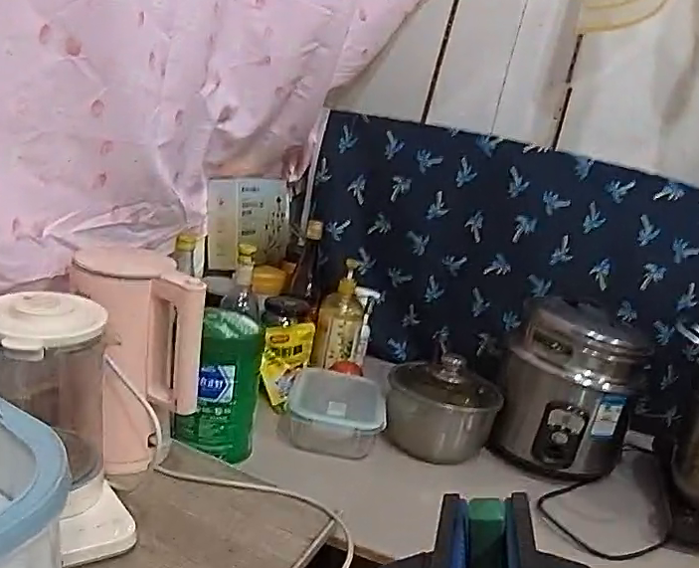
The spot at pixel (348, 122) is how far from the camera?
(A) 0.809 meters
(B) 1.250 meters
B
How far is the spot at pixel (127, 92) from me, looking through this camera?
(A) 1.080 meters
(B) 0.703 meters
B
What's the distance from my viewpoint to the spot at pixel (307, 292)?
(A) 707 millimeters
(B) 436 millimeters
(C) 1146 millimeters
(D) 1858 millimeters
C
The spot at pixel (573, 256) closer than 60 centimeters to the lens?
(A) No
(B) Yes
A
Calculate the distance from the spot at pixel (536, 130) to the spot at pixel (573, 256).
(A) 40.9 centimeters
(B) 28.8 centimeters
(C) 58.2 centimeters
B
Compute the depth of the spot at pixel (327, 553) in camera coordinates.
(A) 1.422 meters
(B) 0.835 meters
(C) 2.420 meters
B
